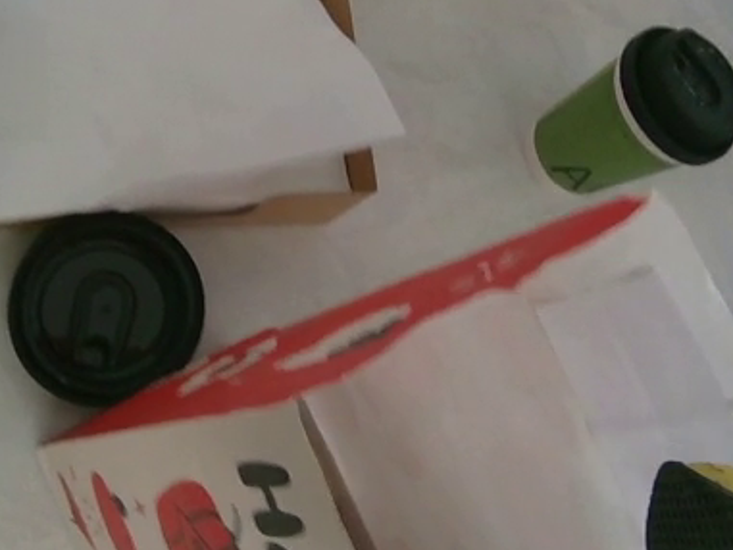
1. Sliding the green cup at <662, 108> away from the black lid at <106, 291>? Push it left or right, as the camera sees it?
right
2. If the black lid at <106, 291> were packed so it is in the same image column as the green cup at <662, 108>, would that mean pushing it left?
no
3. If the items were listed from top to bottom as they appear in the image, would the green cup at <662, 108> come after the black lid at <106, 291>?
no
